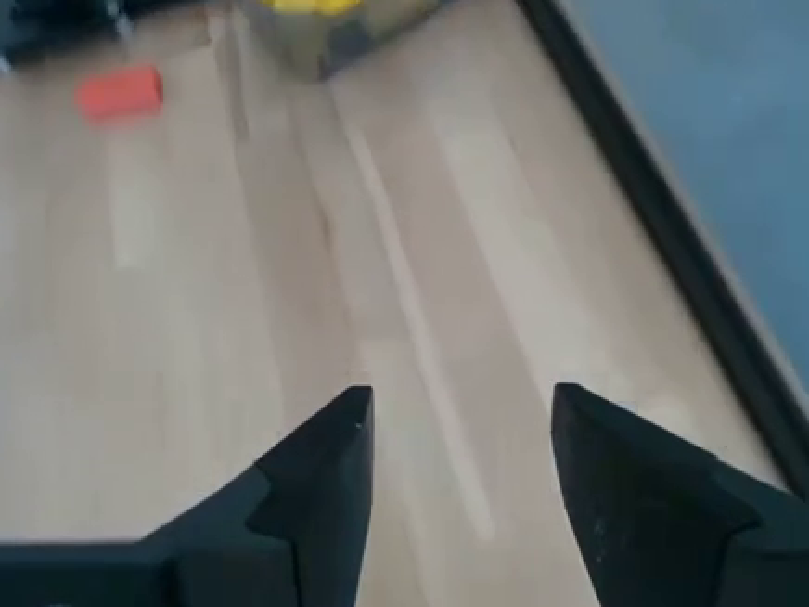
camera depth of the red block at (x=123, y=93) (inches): 18.2
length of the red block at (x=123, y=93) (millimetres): 66
